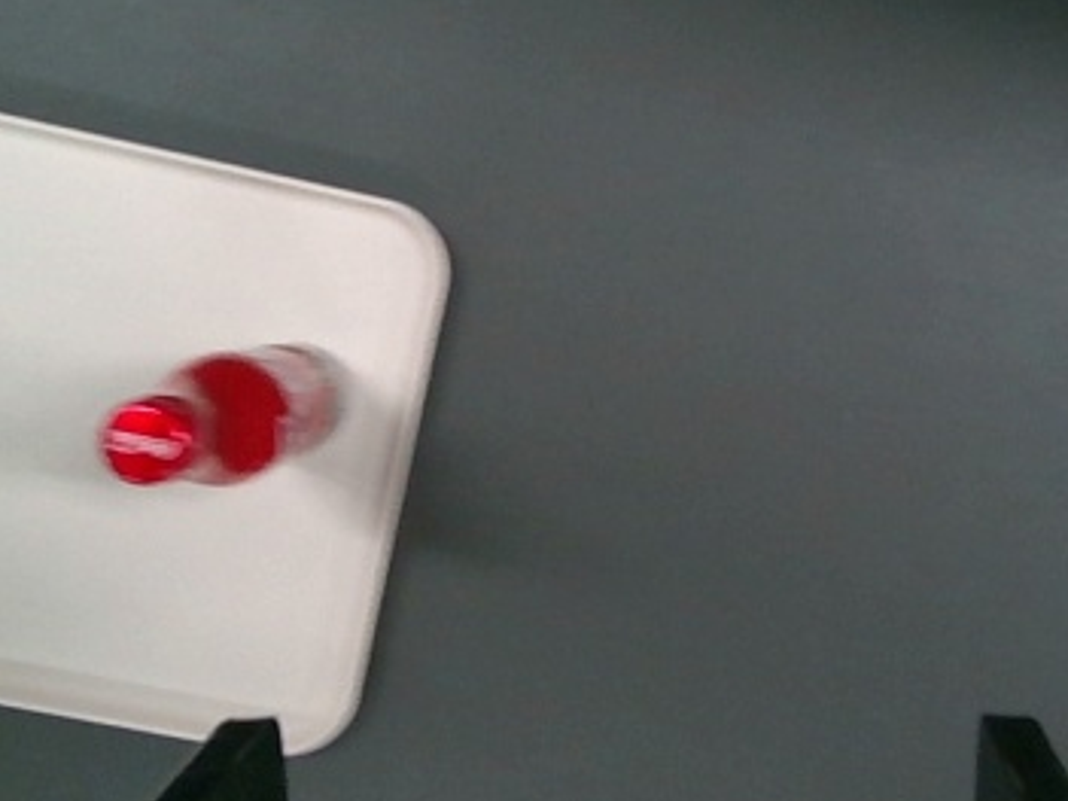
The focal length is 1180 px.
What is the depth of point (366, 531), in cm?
56.3
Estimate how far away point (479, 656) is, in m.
0.572
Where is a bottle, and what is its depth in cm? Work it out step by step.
Position in the image: (229, 412)
Edge pixels: (194, 364), (248, 477)
Size in pixels = √((248 − 194)² + (477 − 364)²) = 125 px
Real size ≈ 4.5 cm
Distance = focal length × real size / size in pixels = 1180 × 4.5 / 125 = 42.5 cm
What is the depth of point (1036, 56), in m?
0.596
